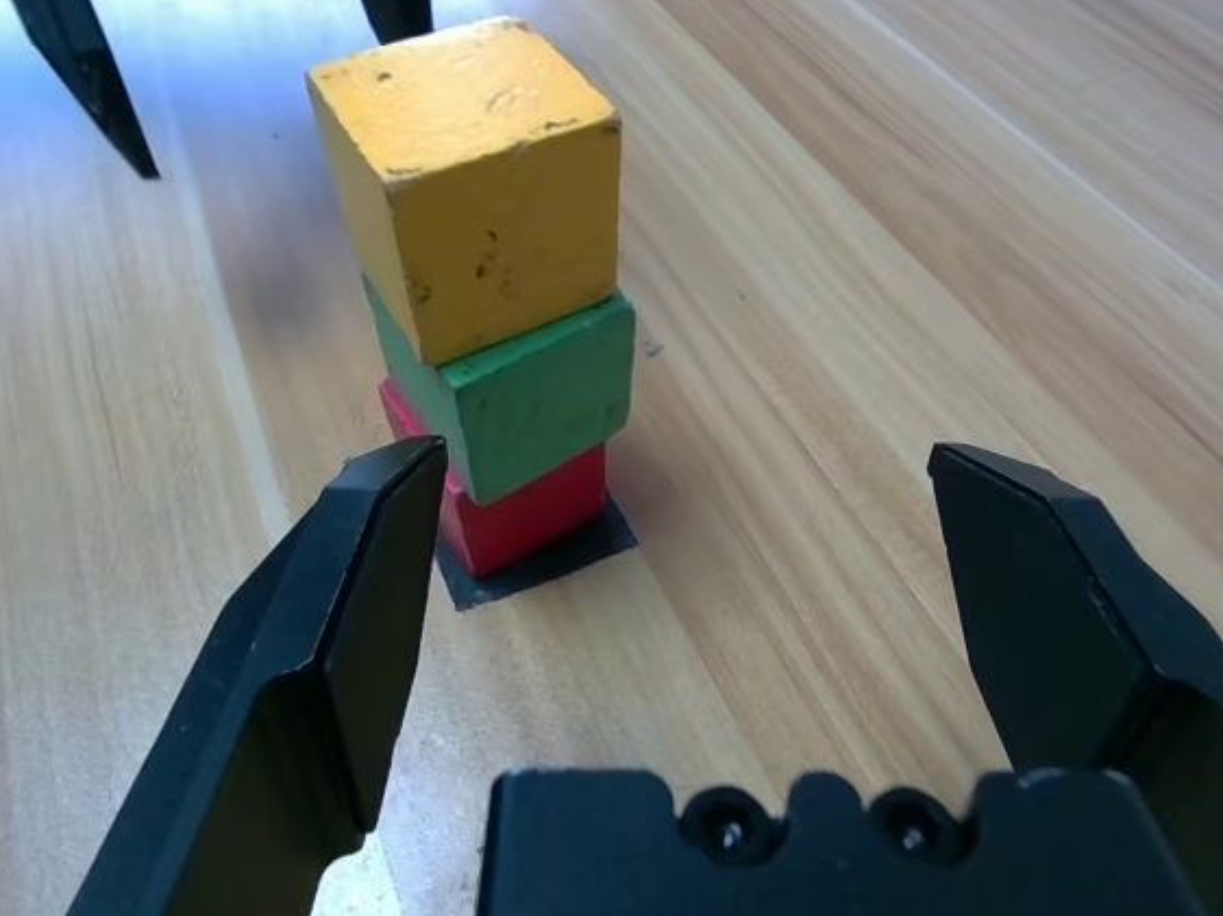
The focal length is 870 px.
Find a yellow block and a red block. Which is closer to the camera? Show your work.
Yellow block: pixel (471, 144), depth ≈ 13.7 cm
Red block: pixel (490, 536), depth ≈ 20.9 cm
Depths: 13.7 < 20.9
Closer to the camera: yellow block
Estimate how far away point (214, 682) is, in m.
0.077
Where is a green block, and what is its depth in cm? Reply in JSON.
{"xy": [529, 401], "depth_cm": 17.6}
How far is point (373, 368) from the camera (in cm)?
26.4
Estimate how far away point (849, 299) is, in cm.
28.6
